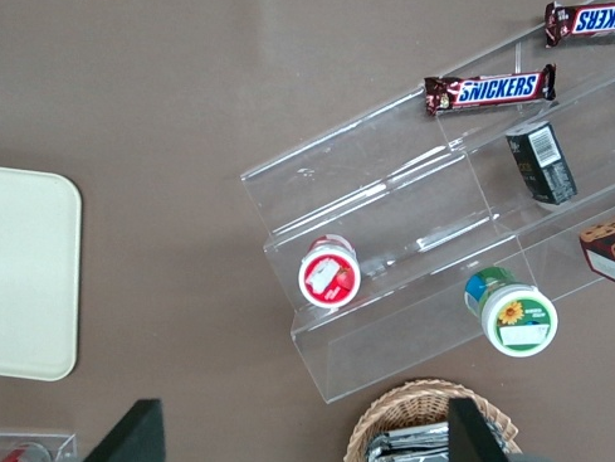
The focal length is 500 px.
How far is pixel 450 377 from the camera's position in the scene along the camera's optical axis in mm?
608

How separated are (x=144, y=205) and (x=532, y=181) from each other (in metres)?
0.428

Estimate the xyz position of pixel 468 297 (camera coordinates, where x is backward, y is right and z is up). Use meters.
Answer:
(-0.410, 0.135, -0.056)

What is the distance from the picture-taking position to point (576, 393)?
59.6 cm

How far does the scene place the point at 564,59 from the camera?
531mm

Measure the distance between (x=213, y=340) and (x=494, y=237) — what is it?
0.357 m

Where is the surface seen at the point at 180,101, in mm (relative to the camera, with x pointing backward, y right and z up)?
(-575, -142, 146)

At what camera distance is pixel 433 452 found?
534mm

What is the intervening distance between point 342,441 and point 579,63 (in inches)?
20.67

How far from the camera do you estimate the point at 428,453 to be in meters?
0.533

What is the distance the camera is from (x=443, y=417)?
1.975 feet

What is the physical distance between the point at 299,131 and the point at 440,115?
0.159 m

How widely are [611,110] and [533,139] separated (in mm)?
182

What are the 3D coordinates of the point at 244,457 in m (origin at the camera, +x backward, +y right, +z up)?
(-0.643, -0.079, -0.288)

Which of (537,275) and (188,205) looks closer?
(537,275)

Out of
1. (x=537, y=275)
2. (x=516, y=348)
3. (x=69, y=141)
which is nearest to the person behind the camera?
(x=516, y=348)

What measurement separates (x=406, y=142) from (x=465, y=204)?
10.0cm

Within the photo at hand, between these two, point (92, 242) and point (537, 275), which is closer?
point (537, 275)

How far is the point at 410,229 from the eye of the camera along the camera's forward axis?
57.9 cm

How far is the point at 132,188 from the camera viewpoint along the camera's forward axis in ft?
1.961

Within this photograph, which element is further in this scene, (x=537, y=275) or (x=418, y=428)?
(x=418, y=428)

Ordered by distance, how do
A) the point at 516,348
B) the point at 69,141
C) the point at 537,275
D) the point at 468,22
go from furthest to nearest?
the point at 69,141
the point at 468,22
the point at 537,275
the point at 516,348

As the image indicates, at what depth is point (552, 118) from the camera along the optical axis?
21.46 inches
